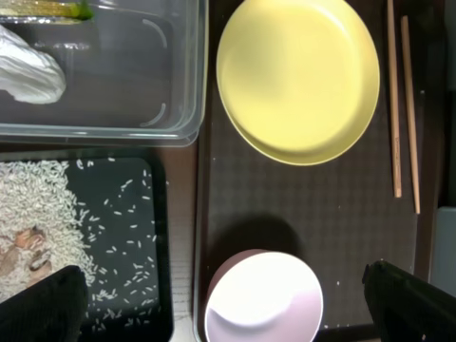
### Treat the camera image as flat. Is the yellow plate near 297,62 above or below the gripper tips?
Above

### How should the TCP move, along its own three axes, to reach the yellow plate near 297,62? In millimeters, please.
Right 81 mm, then up 32 mm, then forward 280 mm

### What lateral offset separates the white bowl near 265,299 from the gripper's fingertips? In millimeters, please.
Right 47 mm

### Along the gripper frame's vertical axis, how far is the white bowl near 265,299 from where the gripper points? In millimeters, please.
Down 198 mm

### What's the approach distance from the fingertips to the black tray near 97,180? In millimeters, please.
Roughly 183 mm

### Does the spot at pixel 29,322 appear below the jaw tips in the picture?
Yes

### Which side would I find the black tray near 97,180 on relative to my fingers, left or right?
Left

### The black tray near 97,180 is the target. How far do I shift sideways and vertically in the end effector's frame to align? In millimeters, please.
Left 116 mm, then down 62 mm

